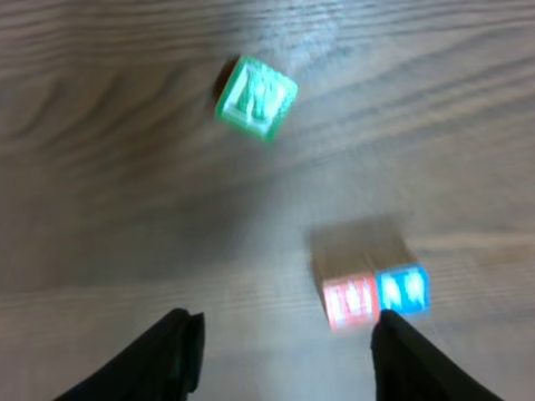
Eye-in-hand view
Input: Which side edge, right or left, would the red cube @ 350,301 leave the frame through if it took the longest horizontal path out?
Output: left
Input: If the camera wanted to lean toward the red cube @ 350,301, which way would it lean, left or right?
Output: right
